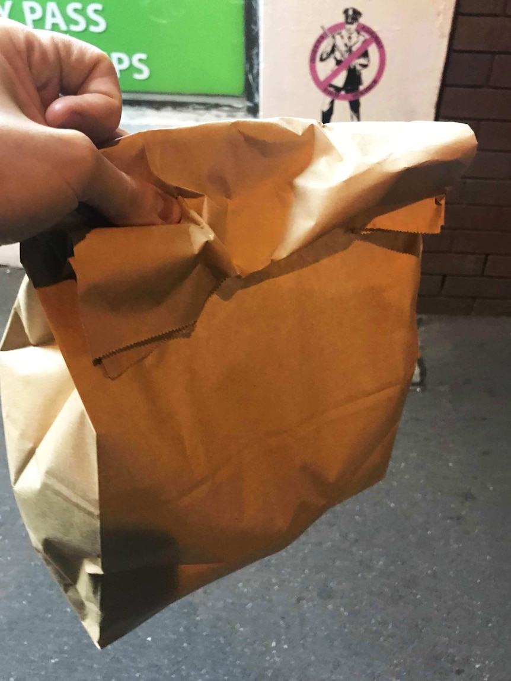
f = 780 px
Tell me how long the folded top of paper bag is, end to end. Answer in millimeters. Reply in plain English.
Best guess, 270 mm.
